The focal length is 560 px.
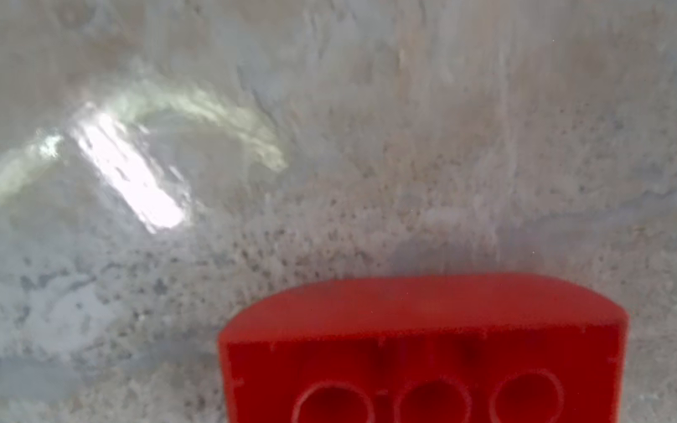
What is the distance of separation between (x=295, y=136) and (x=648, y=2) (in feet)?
0.214

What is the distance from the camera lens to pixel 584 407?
0.281 ft

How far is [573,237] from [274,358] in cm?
5.9

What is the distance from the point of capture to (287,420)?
0.091m

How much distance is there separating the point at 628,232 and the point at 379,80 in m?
0.055

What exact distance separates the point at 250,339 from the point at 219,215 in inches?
1.07

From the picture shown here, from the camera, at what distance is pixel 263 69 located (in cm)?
9.8

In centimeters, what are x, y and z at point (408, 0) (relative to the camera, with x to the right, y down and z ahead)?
(1.2, -3.2, 9.4)

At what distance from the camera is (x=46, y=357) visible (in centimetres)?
11.5

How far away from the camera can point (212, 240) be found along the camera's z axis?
0.107 m

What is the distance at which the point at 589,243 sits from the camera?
10.3cm

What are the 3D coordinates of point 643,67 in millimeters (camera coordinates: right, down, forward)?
(55, -24, 94)

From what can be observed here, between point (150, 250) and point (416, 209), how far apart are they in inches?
1.86

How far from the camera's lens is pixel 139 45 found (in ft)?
0.324

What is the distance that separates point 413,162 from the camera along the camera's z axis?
3.97 inches

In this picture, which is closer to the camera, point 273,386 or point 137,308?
point 273,386

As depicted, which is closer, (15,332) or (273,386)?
(273,386)

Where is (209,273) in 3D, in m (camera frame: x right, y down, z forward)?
(-0.022, 0.011, 0.108)

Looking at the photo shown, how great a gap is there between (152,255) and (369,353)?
0.143 ft

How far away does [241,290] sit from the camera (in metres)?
0.109

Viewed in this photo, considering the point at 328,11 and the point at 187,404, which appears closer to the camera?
the point at 328,11
